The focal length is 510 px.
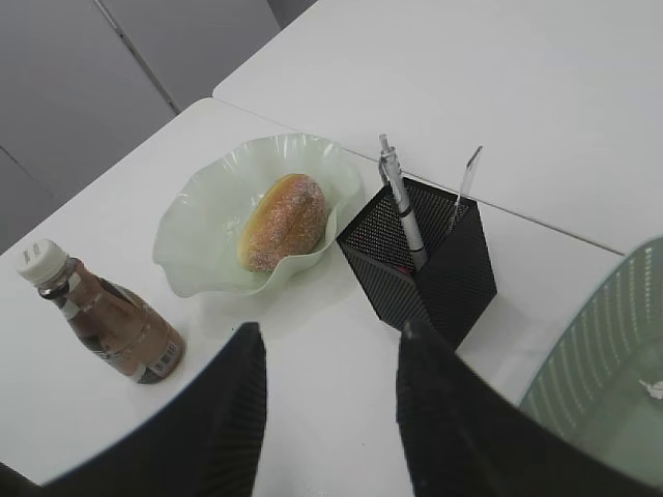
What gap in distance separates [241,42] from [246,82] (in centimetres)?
71.3

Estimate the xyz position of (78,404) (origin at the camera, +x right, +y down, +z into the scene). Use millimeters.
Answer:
(-245, 169, 491)

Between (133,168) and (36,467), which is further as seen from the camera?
(133,168)

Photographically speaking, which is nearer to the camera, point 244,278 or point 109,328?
point 109,328

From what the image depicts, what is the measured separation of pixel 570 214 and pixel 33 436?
53.0 cm

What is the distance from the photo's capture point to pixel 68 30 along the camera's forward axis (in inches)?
45.87

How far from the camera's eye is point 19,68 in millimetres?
1136

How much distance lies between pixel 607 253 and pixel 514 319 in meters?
0.09

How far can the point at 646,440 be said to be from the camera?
304 mm

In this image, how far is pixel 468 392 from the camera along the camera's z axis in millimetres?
85

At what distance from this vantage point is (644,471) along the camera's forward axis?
11.60 inches

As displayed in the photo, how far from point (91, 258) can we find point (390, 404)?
0.45 metres

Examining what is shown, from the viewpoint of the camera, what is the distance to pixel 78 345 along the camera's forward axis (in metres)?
0.55

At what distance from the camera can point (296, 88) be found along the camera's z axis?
0.75 m

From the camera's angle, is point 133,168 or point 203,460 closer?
point 203,460

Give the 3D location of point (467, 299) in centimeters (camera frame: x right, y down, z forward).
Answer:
(9.8, 5.3, 37.4)

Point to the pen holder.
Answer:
(426,260)

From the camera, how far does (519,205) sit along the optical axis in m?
0.46
